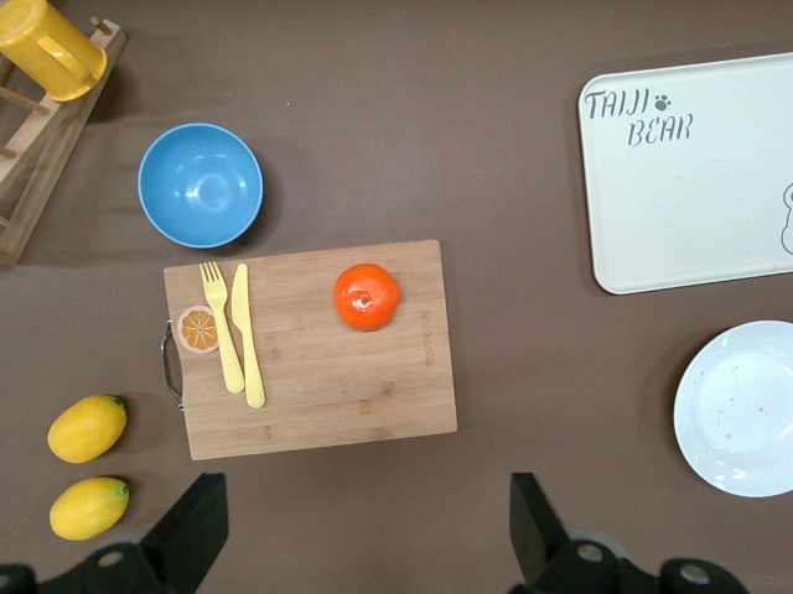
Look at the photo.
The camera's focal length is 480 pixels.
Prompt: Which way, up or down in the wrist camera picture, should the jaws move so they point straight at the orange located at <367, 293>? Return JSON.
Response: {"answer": "up"}

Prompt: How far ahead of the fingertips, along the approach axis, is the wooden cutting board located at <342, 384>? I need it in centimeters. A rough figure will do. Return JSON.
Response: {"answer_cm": 41}

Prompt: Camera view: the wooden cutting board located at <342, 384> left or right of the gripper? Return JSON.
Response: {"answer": "left"}

